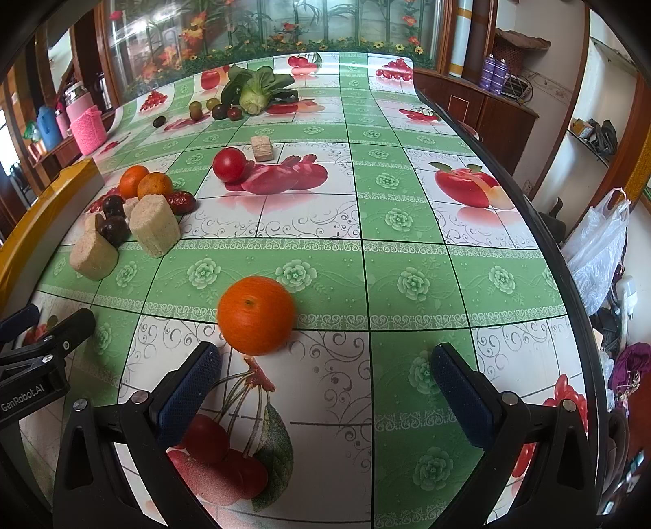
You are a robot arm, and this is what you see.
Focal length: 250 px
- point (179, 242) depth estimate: 0.153 m.
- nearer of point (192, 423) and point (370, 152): Point (192, 423).
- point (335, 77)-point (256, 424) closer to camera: Point (256, 424).
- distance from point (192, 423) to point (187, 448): 0.013 m.
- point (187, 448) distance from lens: 0.075 m.
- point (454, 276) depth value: 0.136 m.
